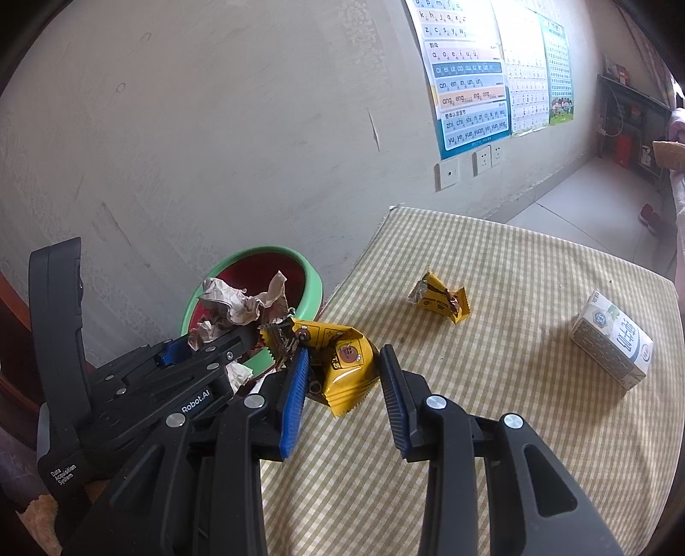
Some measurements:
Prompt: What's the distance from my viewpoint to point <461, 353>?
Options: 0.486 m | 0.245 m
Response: 0.245 m

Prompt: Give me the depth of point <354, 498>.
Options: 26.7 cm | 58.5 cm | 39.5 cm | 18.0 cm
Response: 18.0 cm

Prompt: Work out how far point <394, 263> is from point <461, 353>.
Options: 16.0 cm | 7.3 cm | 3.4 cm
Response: 16.0 cm

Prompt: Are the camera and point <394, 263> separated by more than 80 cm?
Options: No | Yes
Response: No

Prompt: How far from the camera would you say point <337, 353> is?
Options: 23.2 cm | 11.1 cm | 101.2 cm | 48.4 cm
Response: 11.1 cm

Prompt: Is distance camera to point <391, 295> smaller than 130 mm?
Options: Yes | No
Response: No

